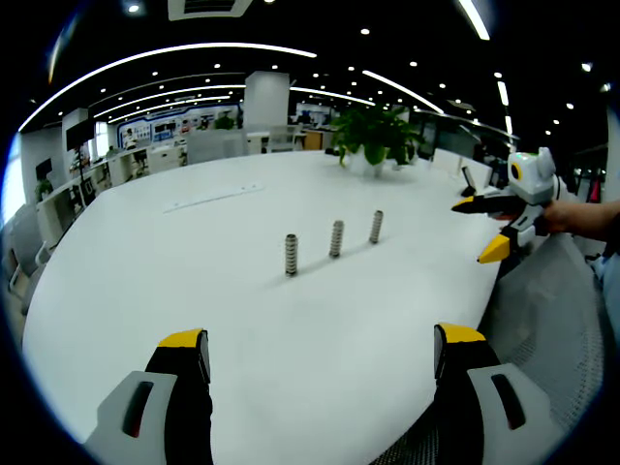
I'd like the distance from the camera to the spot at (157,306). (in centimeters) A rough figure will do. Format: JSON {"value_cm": 19}
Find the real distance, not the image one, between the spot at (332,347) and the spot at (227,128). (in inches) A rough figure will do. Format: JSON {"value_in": 133}
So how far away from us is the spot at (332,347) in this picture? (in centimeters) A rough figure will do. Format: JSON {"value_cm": 18}
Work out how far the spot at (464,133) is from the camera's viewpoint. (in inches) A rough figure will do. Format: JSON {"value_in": 178}
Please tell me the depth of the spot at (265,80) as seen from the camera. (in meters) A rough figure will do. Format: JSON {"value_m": 4.48}
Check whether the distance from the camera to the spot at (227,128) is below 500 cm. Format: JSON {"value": true}
